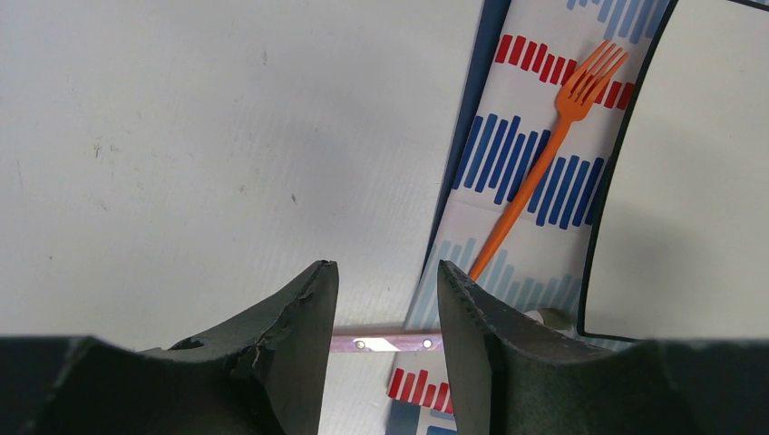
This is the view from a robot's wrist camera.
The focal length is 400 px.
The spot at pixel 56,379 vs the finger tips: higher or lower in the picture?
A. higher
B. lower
B.
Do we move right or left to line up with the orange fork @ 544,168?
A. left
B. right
B.
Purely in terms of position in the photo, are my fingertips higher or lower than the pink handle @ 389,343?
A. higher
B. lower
A.
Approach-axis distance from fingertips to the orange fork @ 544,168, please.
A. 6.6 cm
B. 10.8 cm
B.
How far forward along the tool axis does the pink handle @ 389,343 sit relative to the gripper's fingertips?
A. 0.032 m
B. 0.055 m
A.
